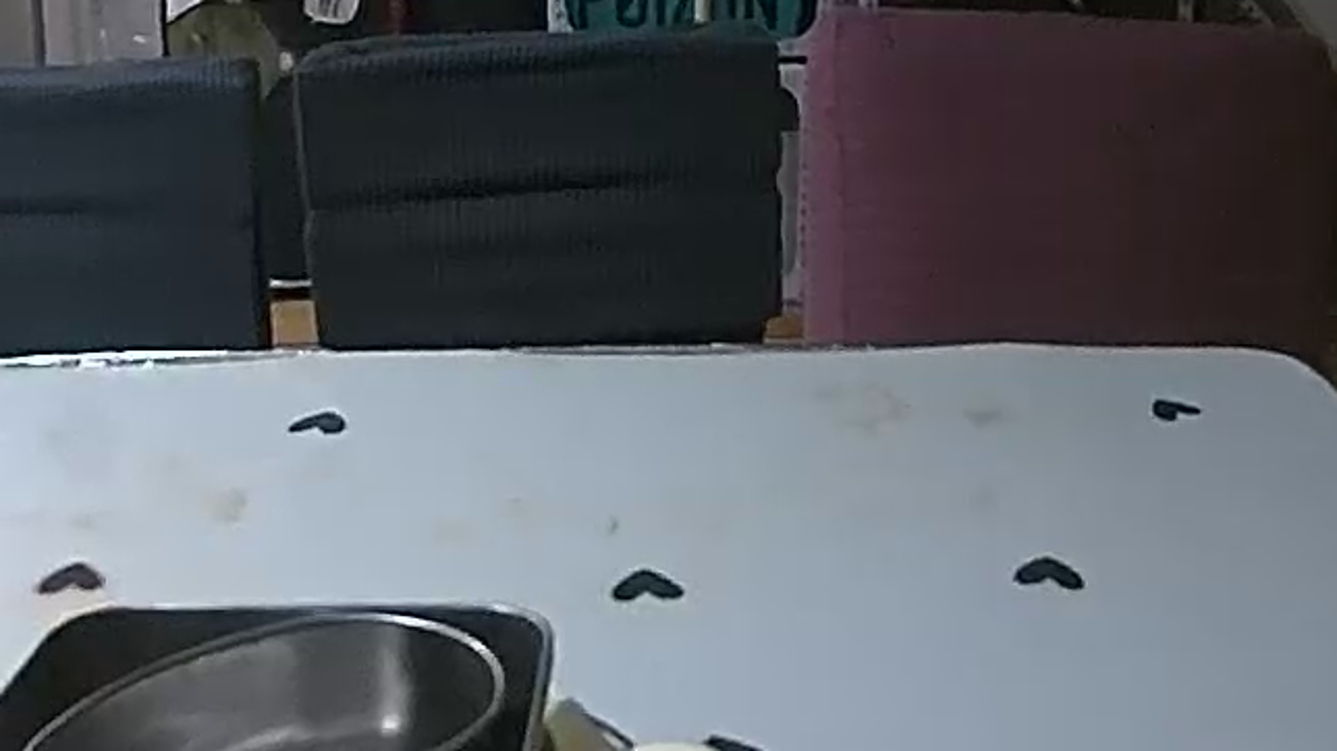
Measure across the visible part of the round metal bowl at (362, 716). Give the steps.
Physical size ≈ 10.0 cm
Edges: (68, 709), (496, 719)
Size in the image = √((496 − 68)² + (719 − 709)²) = 428 px
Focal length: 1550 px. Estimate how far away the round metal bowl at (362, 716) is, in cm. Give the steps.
Distance = focal length × physical size / size in the image = 1550 × 10.0 / 428 = 36.2 cm
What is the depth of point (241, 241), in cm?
112.6
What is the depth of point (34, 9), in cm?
249.0
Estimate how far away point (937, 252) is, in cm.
190.7
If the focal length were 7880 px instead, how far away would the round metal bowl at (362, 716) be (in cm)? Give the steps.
Distance = focal length × physical size / size in the image = 7880 × 10.0 / 428 = 184.1 cm
